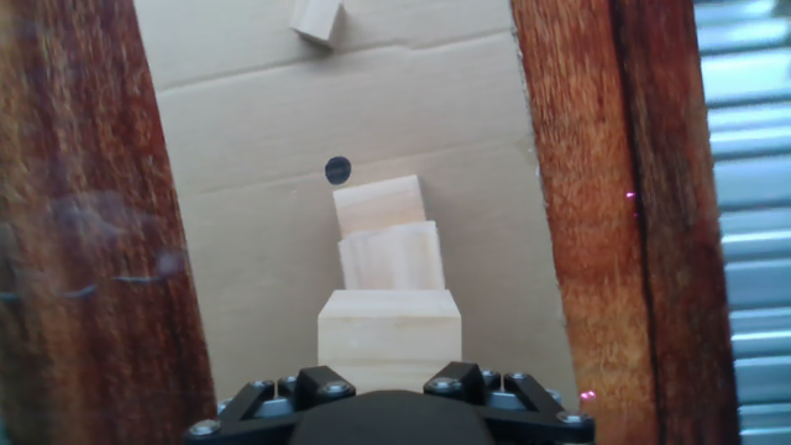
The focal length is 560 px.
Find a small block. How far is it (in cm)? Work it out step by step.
Position in the image: (377, 205)
Edges: (338, 214), (420, 197)
Apparent span = sqrt((420 - 338)^2 + (214 - 197)^2) = 84 px
Physical span: about 5.8 cm
Distance = focal length * physical span / apparent span = 560 * 5.8 / 84 = 38.7 cm
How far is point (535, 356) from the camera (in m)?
0.45
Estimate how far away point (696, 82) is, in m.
0.43
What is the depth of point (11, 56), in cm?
45.8
